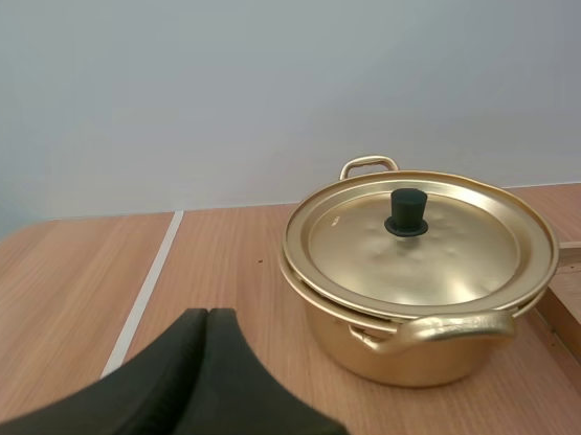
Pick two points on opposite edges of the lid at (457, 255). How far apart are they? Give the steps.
True size ≈ 16.3 cm
Edges: (292, 214), (549, 278)
Size in pixels = √((549 - 292)² + (278 - 214)²) = 265 px
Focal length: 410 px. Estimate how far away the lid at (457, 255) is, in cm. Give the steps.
Depth = focal length · true size / size in pixels = 410 · 16.3 / 265 = 25.2 cm
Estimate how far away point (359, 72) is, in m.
0.404
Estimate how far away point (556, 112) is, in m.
0.411
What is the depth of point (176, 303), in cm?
35.3
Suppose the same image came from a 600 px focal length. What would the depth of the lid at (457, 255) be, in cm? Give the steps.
Depth = focal length · true size / size in pixels = 600 · 16.3 / 265 = 36.9 cm
